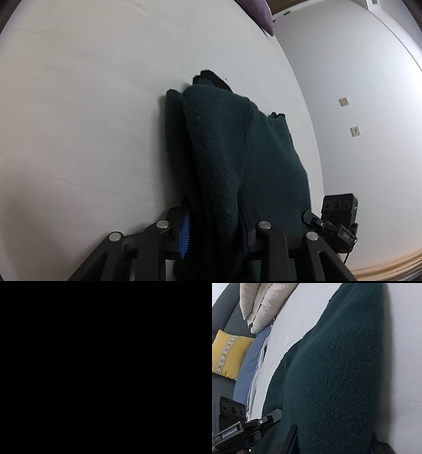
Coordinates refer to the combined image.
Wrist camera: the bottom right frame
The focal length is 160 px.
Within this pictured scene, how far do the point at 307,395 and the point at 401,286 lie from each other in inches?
5.24

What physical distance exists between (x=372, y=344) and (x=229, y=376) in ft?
5.528

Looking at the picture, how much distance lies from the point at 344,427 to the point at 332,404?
0.64 inches

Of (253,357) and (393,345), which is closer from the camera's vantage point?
(393,345)

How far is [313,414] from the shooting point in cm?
10.3

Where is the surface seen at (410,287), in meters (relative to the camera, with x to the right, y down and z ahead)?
(0.081, -0.077, 0.119)

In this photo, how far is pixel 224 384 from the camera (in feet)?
5.272

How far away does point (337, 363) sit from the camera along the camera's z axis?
10.5 cm

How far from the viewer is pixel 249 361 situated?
4.408 ft

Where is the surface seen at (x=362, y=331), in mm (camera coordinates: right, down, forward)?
(32, -27, 113)

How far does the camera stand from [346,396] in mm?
99

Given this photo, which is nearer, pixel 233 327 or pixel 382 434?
pixel 382 434

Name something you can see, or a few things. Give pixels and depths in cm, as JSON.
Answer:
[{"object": "blue cloth", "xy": [250, 368], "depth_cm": 131.6}, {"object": "sweater", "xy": [343, 366], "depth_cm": 10.4}, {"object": "yellow cushion", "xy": [225, 354], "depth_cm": 154.2}]

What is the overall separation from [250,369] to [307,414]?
4.388ft

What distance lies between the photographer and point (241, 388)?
1.301m

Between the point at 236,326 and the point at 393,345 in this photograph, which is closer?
the point at 393,345

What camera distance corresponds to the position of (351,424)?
0.095m

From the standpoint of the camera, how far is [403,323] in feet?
0.386
